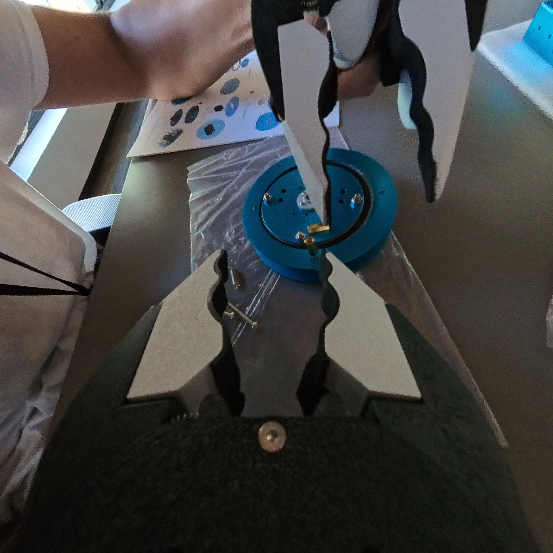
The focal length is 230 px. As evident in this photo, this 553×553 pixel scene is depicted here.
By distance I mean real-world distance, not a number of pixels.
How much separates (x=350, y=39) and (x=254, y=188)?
0.113 metres

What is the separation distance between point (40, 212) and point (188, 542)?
0.436m

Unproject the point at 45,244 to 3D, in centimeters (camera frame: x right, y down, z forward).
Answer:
(-31.5, -4.4, 31.7)

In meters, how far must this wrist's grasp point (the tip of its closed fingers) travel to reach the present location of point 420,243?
0.113

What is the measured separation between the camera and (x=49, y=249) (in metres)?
0.322

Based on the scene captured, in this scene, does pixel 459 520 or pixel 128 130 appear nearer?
pixel 459 520

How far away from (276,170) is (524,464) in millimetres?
245

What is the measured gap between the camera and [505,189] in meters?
0.177

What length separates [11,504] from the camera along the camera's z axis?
0.309m

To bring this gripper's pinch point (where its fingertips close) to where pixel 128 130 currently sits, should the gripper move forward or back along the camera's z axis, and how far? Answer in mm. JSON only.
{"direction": "forward", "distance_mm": 1815}

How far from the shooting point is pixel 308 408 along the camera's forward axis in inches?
5.77

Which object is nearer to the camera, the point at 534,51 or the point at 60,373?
the point at 534,51

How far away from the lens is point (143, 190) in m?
0.287

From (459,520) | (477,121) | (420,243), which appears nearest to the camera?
(459,520)

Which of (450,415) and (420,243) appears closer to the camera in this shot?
(450,415)

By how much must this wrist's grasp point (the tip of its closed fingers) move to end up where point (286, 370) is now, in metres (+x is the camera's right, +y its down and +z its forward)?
(0.008, 0.080, 0.007)

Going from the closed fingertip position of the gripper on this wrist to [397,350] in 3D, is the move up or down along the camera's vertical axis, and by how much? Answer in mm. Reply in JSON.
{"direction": "down", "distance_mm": 38}

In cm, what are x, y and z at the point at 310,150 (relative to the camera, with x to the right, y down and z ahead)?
(1.9, -7.1, 13.2)

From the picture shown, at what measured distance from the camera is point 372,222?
0.165 metres

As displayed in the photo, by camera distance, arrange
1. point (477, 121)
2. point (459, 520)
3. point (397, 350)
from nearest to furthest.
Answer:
1. point (459, 520)
2. point (397, 350)
3. point (477, 121)

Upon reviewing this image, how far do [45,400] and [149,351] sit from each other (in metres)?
0.374

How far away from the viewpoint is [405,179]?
20.3cm

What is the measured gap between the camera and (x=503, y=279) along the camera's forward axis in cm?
15.2

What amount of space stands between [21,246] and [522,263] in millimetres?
495

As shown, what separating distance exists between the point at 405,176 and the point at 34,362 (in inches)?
18.66

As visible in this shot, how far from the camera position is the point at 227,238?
0.731 feet

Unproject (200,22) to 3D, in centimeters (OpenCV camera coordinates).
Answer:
(-8.4, -28.1, 25.6)
